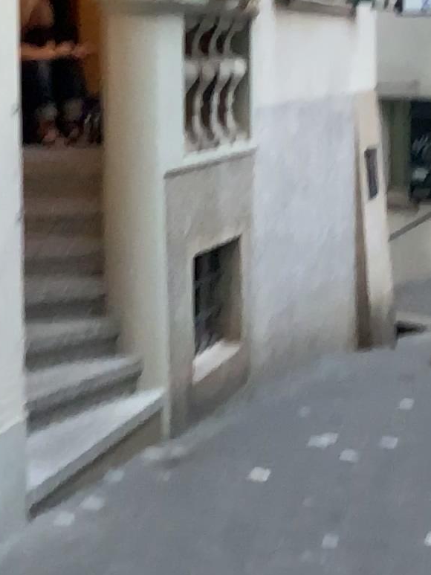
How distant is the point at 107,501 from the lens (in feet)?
16.3

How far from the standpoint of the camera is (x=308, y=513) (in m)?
4.80

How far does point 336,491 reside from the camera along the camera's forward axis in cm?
503

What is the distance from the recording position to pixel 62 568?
4245 millimetres
